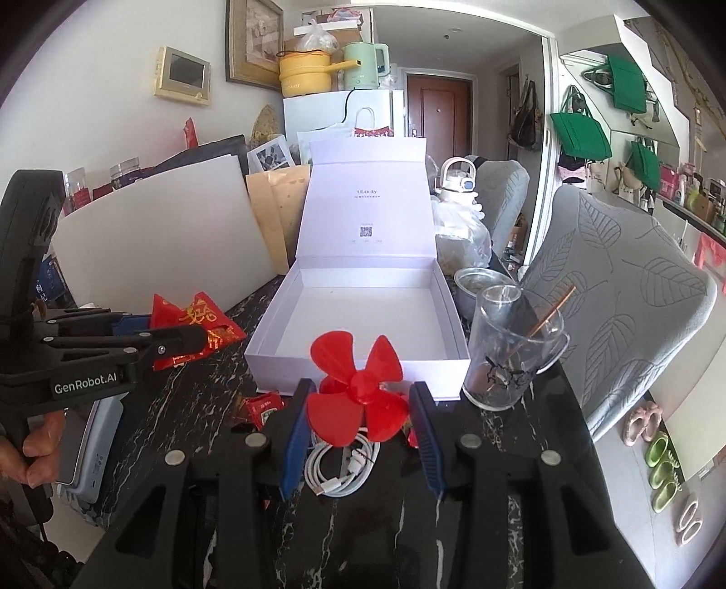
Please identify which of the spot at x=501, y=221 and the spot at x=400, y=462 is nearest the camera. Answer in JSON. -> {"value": "spot at x=400, y=462"}
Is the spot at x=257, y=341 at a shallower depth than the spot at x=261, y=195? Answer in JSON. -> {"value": true}
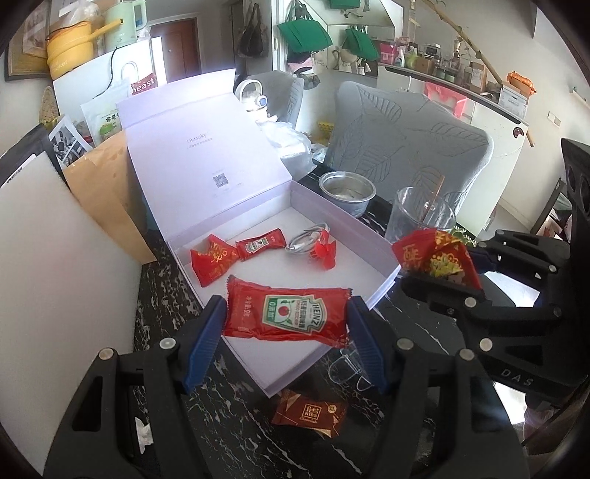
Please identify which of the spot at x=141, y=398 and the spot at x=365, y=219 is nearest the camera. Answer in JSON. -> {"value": "spot at x=141, y=398"}
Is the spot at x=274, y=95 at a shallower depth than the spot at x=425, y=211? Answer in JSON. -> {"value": false}
